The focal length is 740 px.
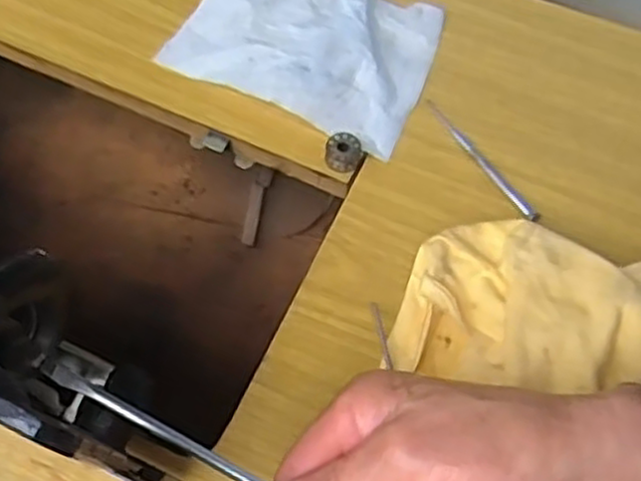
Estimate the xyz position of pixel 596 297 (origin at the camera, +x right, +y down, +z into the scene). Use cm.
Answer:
(13.3, 2.8, 37.1)

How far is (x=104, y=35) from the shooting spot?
1.600 feet

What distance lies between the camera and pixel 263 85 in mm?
453

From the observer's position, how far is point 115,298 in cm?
62.5

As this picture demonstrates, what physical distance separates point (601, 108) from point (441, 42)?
10.3 cm

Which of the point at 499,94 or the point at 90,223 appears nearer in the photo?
the point at 499,94

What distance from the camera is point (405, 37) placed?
0.481 meters

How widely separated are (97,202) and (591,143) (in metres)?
0.403

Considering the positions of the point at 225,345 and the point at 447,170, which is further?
the point at 225,345

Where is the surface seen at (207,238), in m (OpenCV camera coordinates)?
(-0.096, -0.001, 0.622)

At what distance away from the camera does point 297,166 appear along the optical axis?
0.453 m

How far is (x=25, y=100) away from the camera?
2.141 ft

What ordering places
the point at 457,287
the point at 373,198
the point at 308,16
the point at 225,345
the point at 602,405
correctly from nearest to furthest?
1. the point at 602,405
2. the point at 457,287
3. the point at 373,198
4. the point at 308,16
5. the point at 225,345

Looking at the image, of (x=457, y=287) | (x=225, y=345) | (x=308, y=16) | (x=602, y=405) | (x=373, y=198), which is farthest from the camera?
(x=225, y=345)

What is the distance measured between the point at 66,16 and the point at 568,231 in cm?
34.4

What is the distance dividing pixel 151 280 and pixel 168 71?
8.40 inches

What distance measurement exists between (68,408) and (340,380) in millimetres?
138

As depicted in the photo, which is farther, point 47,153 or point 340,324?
point 47,153

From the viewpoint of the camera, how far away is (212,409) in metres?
0.597

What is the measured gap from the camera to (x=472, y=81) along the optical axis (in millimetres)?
469

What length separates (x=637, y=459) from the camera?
273 mm

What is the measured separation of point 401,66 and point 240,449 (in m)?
0.251

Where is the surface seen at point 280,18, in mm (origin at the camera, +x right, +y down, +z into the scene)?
(-27, -139, 481)
